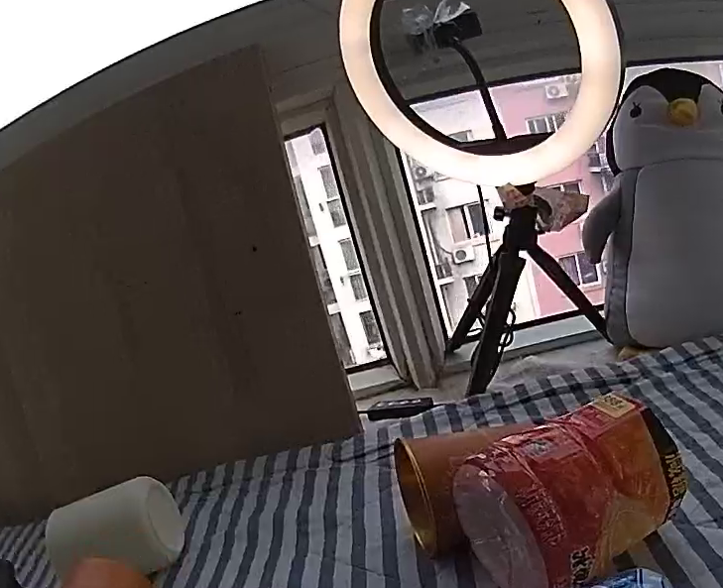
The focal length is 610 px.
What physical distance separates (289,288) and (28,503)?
1.383 ft

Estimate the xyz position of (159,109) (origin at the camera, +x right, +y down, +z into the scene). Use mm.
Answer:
(-210, -197, 589)

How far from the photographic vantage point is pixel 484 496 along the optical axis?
0.875 feet

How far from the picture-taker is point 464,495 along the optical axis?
0.951ft

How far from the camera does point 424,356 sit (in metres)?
0.66

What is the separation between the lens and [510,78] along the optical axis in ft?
1.87

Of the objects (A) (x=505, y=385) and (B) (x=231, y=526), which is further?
(A) (x=505, y=385)

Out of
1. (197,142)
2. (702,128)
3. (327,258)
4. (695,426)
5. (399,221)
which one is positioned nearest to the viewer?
(695,426)

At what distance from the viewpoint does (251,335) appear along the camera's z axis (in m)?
0.59

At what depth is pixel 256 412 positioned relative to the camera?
0.59 meters

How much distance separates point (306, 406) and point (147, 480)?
0.20 metres

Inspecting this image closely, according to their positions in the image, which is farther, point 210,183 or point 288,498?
point 210,183

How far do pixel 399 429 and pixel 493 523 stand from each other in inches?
10.41

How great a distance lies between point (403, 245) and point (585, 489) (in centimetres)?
42.3

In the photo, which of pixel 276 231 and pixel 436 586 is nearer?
pixel 436 586

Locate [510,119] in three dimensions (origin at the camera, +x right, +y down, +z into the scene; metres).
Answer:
(0.133, -0.172, 0.562)

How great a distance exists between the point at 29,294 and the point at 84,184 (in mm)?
135

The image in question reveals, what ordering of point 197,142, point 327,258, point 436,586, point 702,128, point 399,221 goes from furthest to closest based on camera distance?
point 327,258 → point 399,221 → point 197,142 → point 702,128 → point 436,586

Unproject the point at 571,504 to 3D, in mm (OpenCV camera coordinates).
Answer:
(91, 90, 244)

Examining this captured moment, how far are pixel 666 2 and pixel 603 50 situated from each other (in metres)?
0.24

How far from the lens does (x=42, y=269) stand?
0.61 meters

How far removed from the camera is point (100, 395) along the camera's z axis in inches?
24.26

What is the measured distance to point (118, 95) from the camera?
620 millimetres
